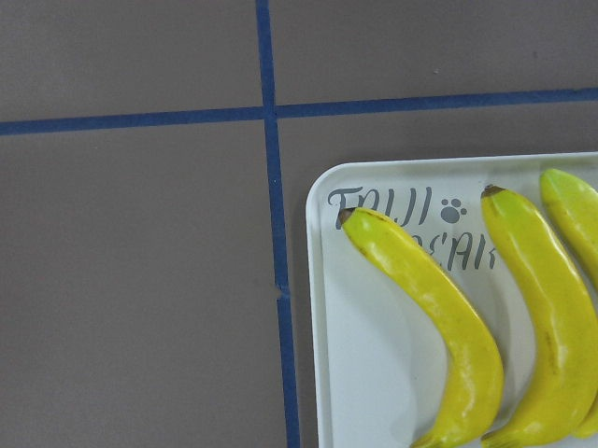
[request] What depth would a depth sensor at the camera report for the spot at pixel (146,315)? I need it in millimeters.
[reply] 326
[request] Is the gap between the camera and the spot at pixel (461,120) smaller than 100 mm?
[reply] no
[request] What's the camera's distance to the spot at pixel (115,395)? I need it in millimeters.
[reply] 326
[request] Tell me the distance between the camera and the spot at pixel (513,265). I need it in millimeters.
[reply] 310
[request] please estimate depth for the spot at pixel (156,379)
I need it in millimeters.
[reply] 327
